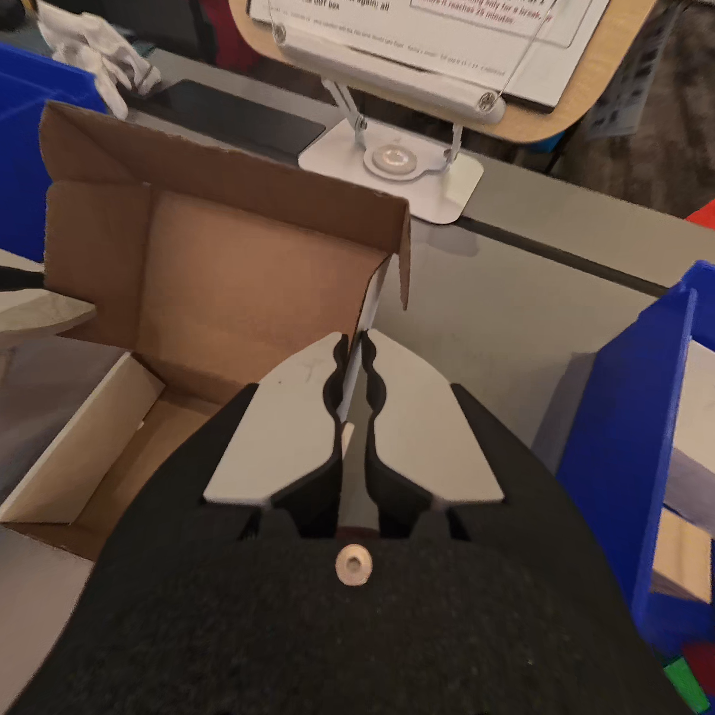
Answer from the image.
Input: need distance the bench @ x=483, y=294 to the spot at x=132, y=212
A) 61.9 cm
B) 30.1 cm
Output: B
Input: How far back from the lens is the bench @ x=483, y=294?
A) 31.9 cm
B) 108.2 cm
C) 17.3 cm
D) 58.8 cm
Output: A
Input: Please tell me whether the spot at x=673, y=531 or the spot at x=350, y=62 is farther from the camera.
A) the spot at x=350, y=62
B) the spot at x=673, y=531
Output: A
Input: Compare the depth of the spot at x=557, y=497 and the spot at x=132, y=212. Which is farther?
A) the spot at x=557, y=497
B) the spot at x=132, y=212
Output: B
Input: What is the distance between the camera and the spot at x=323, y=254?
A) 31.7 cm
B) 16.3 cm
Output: B
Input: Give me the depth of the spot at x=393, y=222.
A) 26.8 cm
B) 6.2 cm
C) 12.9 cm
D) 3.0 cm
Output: C
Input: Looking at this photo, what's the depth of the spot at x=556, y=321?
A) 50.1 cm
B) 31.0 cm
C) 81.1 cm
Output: B
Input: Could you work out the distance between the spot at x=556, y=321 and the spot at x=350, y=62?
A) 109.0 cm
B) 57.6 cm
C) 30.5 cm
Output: C
